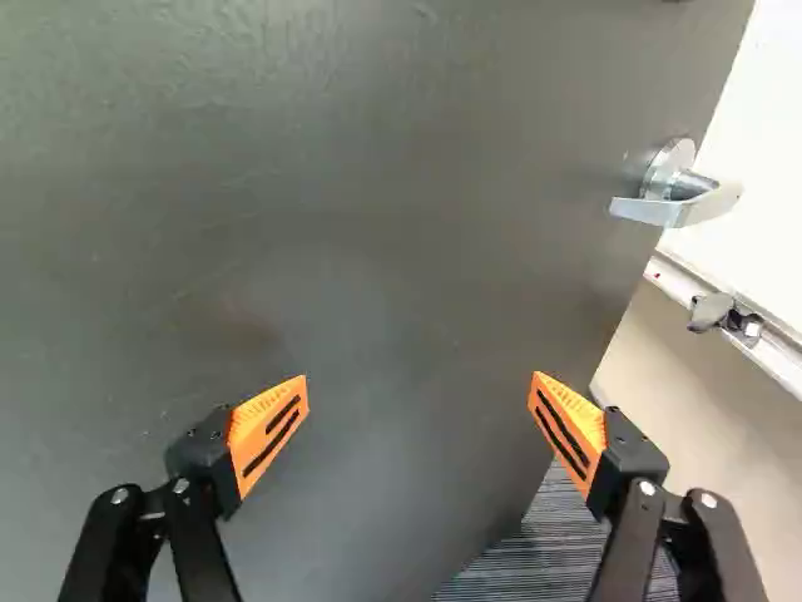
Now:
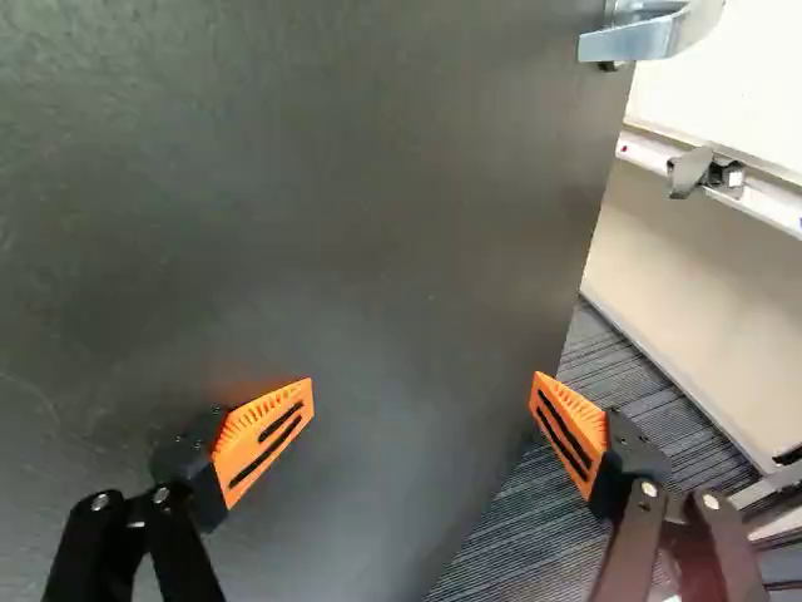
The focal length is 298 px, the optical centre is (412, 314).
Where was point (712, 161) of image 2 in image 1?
[732, 308]
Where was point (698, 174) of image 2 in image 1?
[717, 316]
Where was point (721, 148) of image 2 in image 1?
[743, 299]
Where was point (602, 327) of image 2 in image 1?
hidden
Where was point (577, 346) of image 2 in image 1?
hidden
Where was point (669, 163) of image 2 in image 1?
[694, 299]
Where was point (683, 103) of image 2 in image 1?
[715, 252]
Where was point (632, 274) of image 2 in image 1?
[648, 391]
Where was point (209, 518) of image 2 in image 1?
on the gripper
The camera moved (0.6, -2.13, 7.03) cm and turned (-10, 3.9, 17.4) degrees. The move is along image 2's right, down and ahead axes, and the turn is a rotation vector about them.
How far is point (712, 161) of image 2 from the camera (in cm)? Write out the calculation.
Same point in image 1: (732, 308)
Lens distortion: too large to triangulate
Depth by eye ≈ 55.6 cm
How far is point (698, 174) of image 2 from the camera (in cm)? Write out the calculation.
Same point in image 1: (717, 316)
Lens distortion: small
Without the rotation = (717, 316) rotated by (10, -3.9, -17.4) degrees = (669, 179)
Parallax in x = 669 - 698 = -29 px
Pixels from centre = 669 - 412 = 257 px
Depth = (focal length * move right - pixels from centre * move ahead) / parallax = (298 * 0.6 - 257 * 7.03) / (-29) = (178.8 - 1806.71) / (-29) = -1627.91 / (-29) = 56.1 cm
